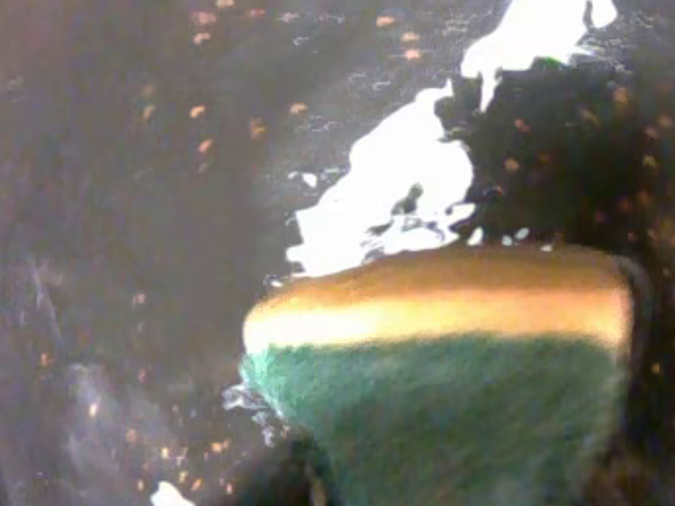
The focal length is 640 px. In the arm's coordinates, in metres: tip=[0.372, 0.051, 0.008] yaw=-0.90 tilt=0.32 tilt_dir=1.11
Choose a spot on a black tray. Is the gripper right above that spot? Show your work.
Black tray: pixel (106, 177)
Spot straight below the gripper: (432, 466)
Offset right in the image ≈ -0.058 m
Offset up in the image ≈ 0.042 m
Image right, in the arm's axes = (cos(yaw), sin(yaw)) = (cos(-0.90), sin(-0.90)) = (0.622, -0.783)
Image up, in the arm's axes = (-sin(yaw), cos(yaw)) = (0.783, 0.622)
Move = offset right * image right + offset up * image up = -0.058 * (0.622, -0.783) + 0.042 * (0.783, 0.622) = (-0.003, 0.072) m
Target = tip + move = (0.372, 0.051) + (-0.003, 0.072) = (0.369, 0.123) m
Length of the move = sqrt((-0.003)^2 + 0.072^2) = 0.072 m
Lined up (within 0.02 m)? 0.072 >= 0.02, so no
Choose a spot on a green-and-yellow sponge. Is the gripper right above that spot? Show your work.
Green-and-yellow sponge: pixel (440, 395)
Spot straight below the gripper: (432, 466)
Offset right in the image ≈ 0.003 m
Offset up in the image ≈ 0.018 m
Image right, in the arm's axes = (cos(yaw), sin(yaw)) = (cos(-0.90), sin(-0.90)) = (0.622, -0.783)
Image up, in the arm's axes = (-sin(yaw), cos(yaw)) = (0.783, 0.622)
Move = offset right * image right + offset up * image up = 0.003 * (0.622, -0.783) + 0.018 * (0.783, 0.622) = (0.016, 0.009) m
Target = tip + move = (0.372, 0.051) + (0.016, 0.009) = (0.388, 0.060) m
Length of the move = sqrt(0.016^2 + 0.009^2) = 0.018 m
Lined up (within 0.02 m)? 0.018 < 0.02, so yes
